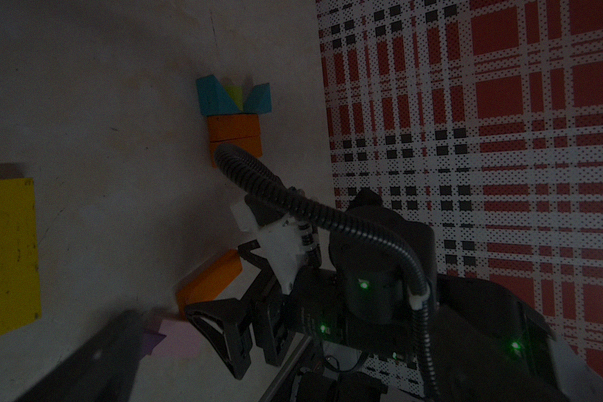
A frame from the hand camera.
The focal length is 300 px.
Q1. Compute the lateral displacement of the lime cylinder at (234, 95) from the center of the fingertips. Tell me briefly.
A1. 6.4 cm left, more or less.

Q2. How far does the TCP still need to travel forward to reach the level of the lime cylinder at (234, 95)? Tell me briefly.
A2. 31.0 cm ahead.

